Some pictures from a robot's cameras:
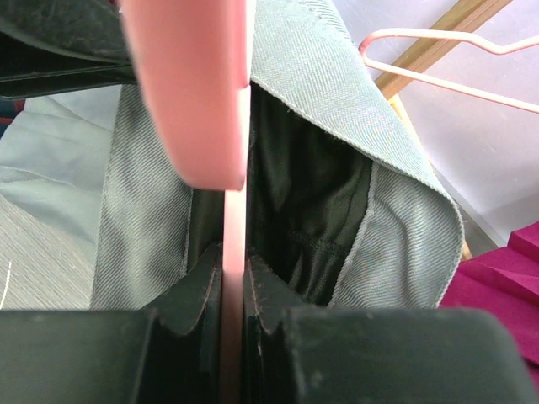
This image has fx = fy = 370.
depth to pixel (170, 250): 15.0 centimeters
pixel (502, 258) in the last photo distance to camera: 51.6 centimeters
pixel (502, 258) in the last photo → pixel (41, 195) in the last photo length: 57.5 centimeters
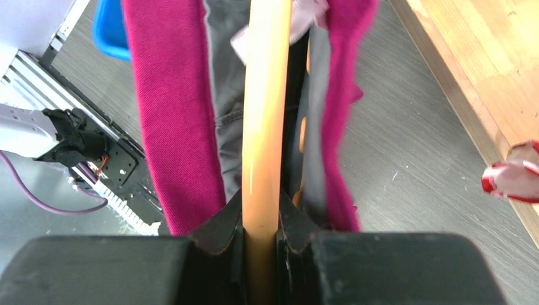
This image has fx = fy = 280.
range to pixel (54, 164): 61.4 centimeters
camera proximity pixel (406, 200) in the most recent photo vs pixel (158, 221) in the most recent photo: pixel (406, 200) in the most recent photo
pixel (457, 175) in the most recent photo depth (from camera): 44.9 centimeters
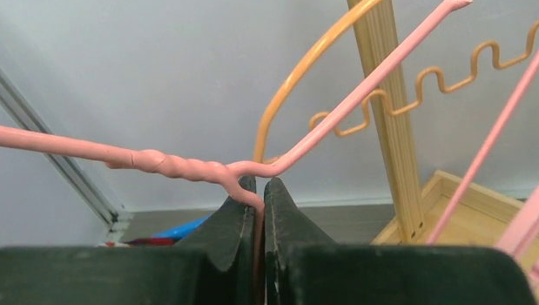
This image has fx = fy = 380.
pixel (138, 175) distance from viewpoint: 83.5 centimeters
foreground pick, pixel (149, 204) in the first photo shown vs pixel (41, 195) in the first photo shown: pixel (149, 204) in the first photo shown
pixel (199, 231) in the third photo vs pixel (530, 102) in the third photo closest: pixel (199, 231) in the third photo
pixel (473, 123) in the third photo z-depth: 59.4 centimeters
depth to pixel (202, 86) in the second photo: 18.0 centimeters
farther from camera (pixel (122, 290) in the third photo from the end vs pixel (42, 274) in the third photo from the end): pixel (42, 274) in the third photo from the end
